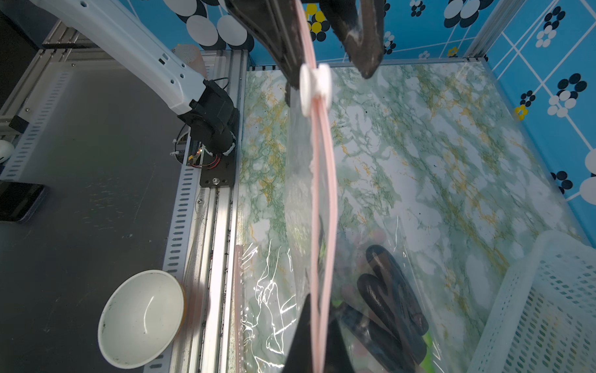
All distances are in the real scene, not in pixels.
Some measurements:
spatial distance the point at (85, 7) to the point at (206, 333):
454 mm
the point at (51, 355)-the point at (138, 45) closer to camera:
the point at (138, 45)
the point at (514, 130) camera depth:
542 mm
